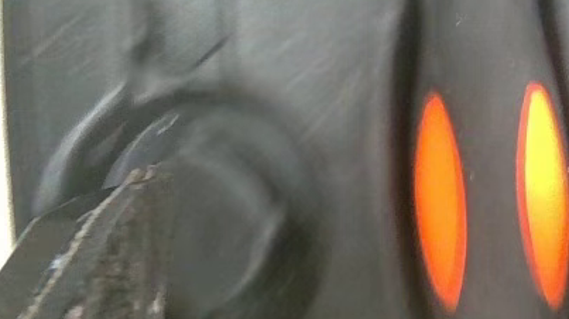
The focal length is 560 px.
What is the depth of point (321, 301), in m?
0.100
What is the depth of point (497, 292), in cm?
8.6
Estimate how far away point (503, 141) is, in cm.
8.9
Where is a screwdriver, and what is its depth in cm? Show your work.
Location: (490, 160)
Opposite edges: (418, 88), (554, 82)
Size in the image = √((554 − 418)² + (88 − 82)²) = 136 px
Physical size ≈ 2.3 cm
Depth = focal length × physical size / size in the image = 560 × 2.3 / 136 = 9.5 cm
